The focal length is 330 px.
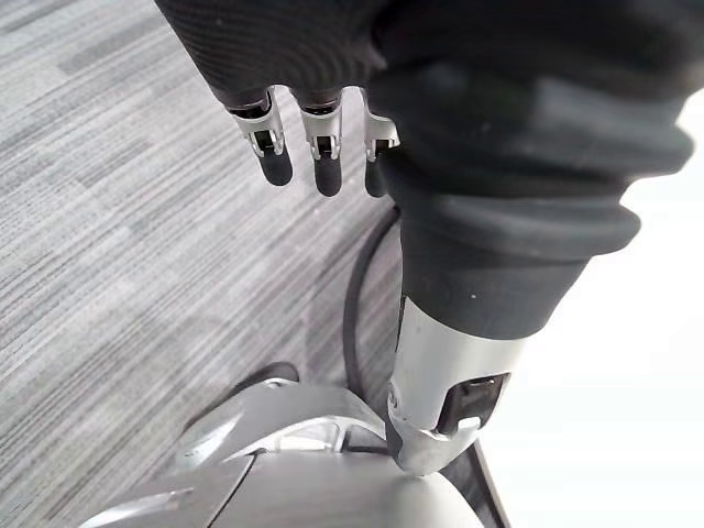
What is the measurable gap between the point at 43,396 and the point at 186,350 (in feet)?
0.595

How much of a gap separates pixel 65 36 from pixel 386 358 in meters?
0.833

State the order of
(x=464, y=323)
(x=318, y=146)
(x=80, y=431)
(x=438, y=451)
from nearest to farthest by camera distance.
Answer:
(x=464, y=323) < (x=438, y=451) < (x=318, y=146) < (x=80, y=431)

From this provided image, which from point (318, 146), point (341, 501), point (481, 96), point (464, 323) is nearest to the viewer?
point (481, 96)

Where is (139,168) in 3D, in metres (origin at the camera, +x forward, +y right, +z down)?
(0.568, -0.379, -0.179)

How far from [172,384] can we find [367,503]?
0.469 m

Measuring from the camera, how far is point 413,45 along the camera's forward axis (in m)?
0.052

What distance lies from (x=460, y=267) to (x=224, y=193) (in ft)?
1.994

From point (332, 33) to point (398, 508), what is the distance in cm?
15.3

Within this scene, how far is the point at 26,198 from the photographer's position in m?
0.514

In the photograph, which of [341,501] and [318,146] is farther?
[318,146]

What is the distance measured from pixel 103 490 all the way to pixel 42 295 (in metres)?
0.287

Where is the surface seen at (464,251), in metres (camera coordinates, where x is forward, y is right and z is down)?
(0.062, 0.019, -0.004)

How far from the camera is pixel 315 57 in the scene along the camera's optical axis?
0.233ft

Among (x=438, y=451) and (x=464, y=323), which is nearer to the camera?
(x=464, y=323)

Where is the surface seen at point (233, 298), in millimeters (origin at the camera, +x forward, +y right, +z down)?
(553, -212, 41)

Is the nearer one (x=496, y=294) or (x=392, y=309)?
(x=496, y=294)

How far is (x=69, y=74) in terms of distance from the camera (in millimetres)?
583

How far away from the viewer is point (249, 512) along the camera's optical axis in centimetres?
12.9

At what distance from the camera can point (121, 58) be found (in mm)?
614

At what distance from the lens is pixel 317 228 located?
62.1 centimetres

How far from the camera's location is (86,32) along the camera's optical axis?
613mm

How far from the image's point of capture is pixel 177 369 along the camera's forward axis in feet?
1.662
